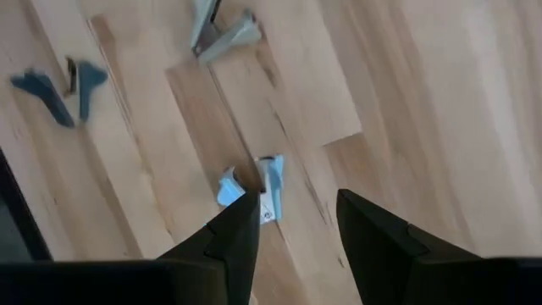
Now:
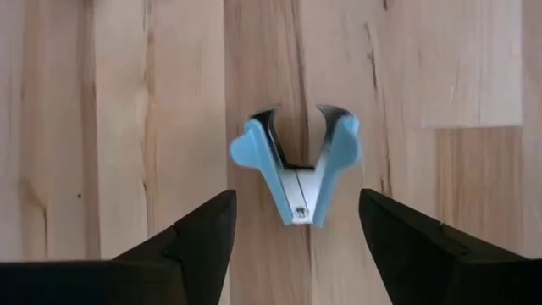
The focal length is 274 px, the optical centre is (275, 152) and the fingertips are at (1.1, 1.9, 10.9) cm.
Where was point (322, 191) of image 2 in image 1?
[274, 200]
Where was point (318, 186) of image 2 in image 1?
[271, 199]
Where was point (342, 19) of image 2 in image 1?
[252, 98]
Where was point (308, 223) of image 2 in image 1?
[274, 219]
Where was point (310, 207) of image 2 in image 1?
[271, 210]
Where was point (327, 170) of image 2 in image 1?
[273, 189]
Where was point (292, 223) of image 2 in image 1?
[264, 222]
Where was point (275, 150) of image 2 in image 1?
[242, 190]
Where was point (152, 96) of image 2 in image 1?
[152, 176]
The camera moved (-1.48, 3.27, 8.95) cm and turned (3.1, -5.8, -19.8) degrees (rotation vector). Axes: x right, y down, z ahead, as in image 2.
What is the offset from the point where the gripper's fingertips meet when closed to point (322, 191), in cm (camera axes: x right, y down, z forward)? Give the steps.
Same point in image 1: (274, 200)
Lens distortion: small
With the camera's turn undone = (274, 200) rotated by (-3.1, 5.8, 19.8) degrees = (282, 217)
Disparity in x = 282 − 322 = -40 px
Pixels from centre = 282 − 275 = 7 px
Depth = (focal length × move right − pixels from centre × move ahead) / disparity = (274 × (-1.48) − 7 × 8.95) / (-40) = (-405.52 − 62.65) / (-40) = -468.17 / (-40) = 11.7 cm
Right of the camera = (x − centre x) × depth / focal length = (322 − 275) × 11.7 / 274 = 2.0 cm
Down from the camera = (y − centre y) × depth / focal length = (191 − 152) × 11.7 / 274 = 1.7 cm
From the fingertips = (right, down, depth) − fingertips = (2.0, 1.7, 11.7) − (1.1, 1.9, 10.9) = (0.9, -0.2, 0.8) cm
Between the fingers? maybe
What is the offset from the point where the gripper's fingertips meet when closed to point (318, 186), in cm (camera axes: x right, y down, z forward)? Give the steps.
Same point in image 1: (271, 199)
Lens distortion: small
With the camera's turn undone = (271, 199) rotated by (-3.1, 5.8, 19.8) degrees = (280, 215)
Disparity in x = 280 − 318 = -38 px
Pixels from centre = 280 − 275 = 5 px
Depth = (focal length × move right − pixels from centre × move ahead) / disparity = (274 × (-1.48) − 5 × 8.95) / (-38) = (-405.52 − 44.75) / (-38) = -450.27 / (-38) = 11.8 cm
Right of the camera = (x − centre x) × depth / focal length = (318 − 275) × 11.8 / 274 = 1.9 cm
Down from the camera = (y − centre y) × depth / focal length = (186 − 152) × 11.8 / 274 = 1.5 cm
From the fingertips = (right, down, depth) − fingertips = (1.9, 1.5, 11.8) − (1.1, 1.9, 10.9) = (0.8, -0.4, 0.9) cm
Between the fingers? maybe
